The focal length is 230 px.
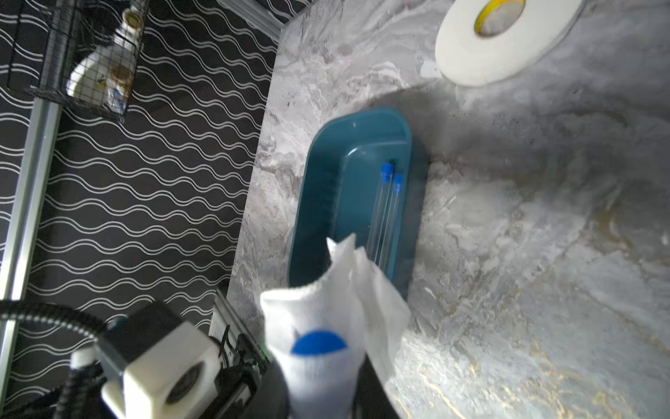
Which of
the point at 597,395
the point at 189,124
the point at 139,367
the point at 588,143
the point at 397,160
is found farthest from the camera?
the point at 189,124

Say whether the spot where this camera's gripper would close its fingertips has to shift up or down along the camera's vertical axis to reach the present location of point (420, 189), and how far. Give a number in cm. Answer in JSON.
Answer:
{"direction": "up", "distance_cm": 6.7}

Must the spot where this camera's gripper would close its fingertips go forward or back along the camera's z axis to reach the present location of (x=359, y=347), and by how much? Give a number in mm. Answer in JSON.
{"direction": "back", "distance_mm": 22}

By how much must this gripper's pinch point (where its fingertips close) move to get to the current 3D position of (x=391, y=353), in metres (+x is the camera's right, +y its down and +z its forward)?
(0.032, 0.016, 0.018)

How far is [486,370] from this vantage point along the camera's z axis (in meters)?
0.206

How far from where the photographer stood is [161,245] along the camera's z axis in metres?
0.584

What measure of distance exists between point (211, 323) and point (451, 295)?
2.180 feet

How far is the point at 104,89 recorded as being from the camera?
1.214 ft

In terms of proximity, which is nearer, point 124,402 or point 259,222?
point 124,402

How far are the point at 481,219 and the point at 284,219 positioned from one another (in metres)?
0.348

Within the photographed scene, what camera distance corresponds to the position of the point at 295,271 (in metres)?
0.335

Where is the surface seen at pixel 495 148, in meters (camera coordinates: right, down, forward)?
(0.165, -0.051, 0.226)

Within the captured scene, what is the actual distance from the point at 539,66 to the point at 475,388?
0.276m

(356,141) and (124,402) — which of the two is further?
(356,141)

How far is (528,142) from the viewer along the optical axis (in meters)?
0.208

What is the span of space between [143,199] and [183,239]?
0.127m

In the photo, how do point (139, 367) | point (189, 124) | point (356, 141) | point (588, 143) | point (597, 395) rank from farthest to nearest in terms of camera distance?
point (189, 124) → point (356, 141) → point (588, 143) → point (597, 395) → point (139, 367)

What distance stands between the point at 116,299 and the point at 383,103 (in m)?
0.693

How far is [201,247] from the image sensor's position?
64.5 centimetres

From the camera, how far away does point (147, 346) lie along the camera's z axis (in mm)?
109

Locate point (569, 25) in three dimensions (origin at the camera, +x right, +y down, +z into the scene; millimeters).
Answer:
(208, -142, 198)

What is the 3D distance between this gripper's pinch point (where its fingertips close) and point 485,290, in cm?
19.2

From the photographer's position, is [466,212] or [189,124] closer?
[466,212]

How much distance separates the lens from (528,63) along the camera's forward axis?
0.216 metres

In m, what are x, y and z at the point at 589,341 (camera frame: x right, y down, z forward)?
(0.189, 0.090, 0.166)

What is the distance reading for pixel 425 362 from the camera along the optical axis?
9.60 inches

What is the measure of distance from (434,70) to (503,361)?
0.955 feet
